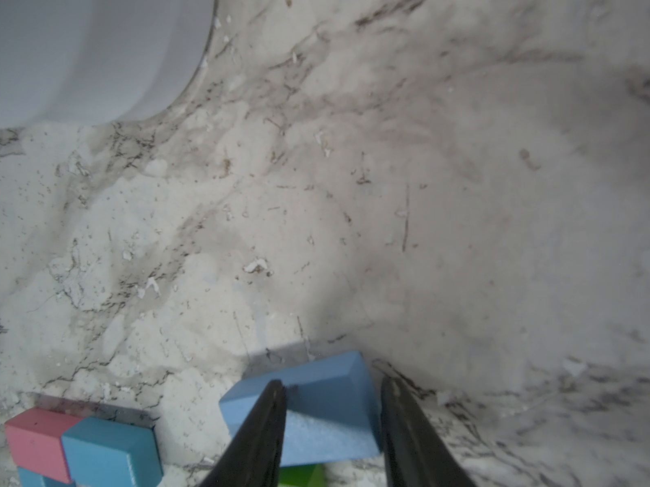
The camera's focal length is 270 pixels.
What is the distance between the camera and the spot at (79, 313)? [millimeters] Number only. 159
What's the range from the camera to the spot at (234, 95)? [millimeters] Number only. 105
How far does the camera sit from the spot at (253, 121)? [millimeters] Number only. 104
